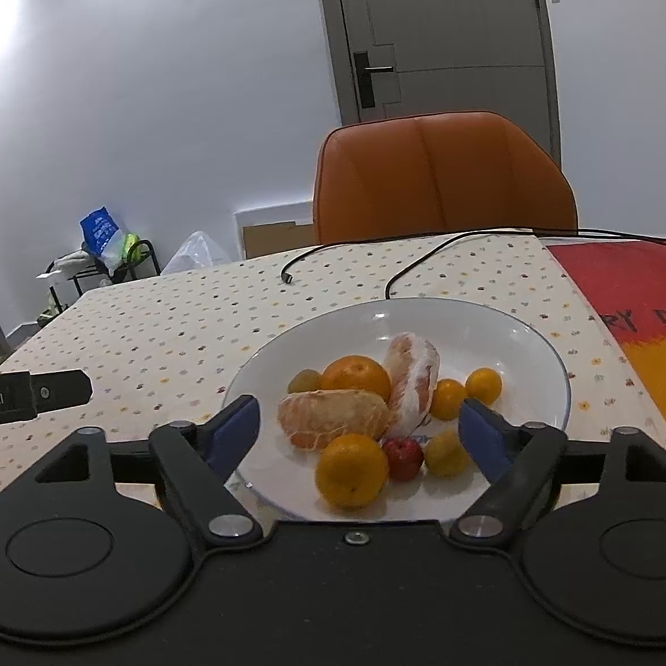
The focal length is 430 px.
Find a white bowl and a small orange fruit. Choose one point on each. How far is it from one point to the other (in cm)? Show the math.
White bowl: at (473, 335), depth ~ 29.7 cm
Small orange fruit: at (355, 371), depth ~ 25.6 cm
Gap in the image plane ~ 8.6 cm
Depth gap = 29.7 - 25.6 = 4.1 cm
Distance = sqrt(gap in the image plane**2 + depth gap**2) = sqrt(8.6**2 + 4.1**2) = 9.5 cm
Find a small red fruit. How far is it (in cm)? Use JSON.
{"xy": [406, 456], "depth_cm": 21.1}
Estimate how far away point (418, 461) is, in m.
0.212
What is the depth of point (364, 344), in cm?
31.9
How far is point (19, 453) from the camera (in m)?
0.266
